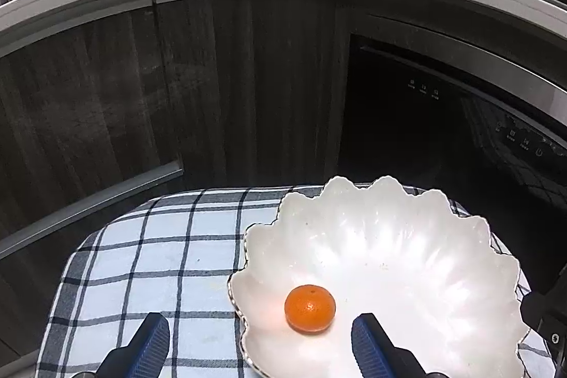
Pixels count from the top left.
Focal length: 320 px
**width of the tangerine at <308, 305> more than 2 centimetres? Yes or no?**
Yes

**Looking through the camera, how would the white scalloped plate at <391, 253> have to move, left/right, up/down and forward/back, to end up at the tangerine at <308, 305>? Round it.**
Left: 11 centimetres, down: 4 centimetres, back: 8 centimetres

